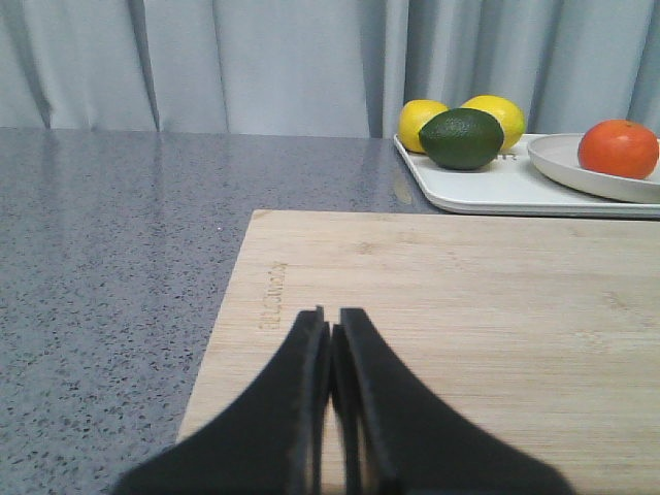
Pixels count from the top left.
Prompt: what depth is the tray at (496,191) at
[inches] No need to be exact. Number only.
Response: 19

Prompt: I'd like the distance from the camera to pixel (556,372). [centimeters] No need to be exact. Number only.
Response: 22

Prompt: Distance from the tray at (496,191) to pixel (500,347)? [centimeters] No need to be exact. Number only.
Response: 28

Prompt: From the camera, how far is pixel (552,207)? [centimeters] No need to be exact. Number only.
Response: 43

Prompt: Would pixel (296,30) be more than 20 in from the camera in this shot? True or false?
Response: True

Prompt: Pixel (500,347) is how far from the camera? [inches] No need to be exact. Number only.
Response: 9

